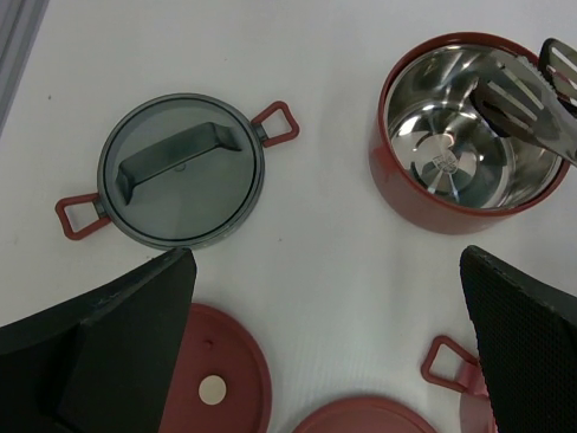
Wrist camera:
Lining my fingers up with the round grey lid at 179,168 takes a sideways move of 12.5 cm left.
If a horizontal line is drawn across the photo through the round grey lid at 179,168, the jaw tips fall below it.
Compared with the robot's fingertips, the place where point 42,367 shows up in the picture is lower.
